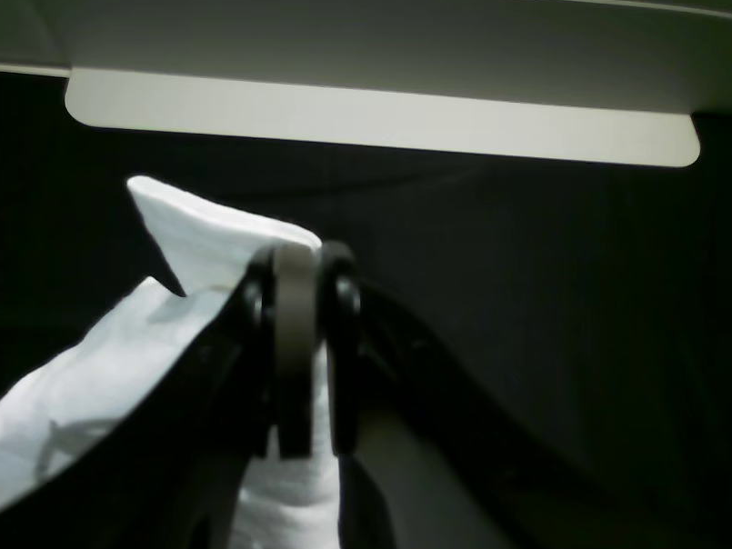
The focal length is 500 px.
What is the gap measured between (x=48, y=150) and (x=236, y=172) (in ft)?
0.493

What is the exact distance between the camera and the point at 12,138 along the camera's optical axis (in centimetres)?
37.1

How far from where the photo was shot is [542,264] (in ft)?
1.353

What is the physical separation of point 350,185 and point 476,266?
4.66 inches

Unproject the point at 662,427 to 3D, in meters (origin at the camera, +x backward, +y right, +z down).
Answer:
(-0.374, 0.208, 0.109)

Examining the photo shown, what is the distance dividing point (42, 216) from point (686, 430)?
1.620ft

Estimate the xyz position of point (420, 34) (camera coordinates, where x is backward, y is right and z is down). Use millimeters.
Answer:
(-411, 42, -192)

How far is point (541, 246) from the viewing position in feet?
1.376

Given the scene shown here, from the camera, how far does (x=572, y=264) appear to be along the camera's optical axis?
418 millimetres

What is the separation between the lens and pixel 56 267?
336 millimetres

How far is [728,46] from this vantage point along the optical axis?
44.7 cm

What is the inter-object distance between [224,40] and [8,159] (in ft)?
0.641

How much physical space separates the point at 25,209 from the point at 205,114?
0.522 ft

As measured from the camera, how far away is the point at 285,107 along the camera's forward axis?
43.0 centimetres

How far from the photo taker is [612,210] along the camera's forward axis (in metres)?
0.452

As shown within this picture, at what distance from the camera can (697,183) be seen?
0.486m

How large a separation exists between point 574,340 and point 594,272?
0.213 feet

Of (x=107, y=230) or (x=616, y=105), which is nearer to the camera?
(x=107, y=230)

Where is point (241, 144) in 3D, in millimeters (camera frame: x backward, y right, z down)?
(-405, -104, -108)
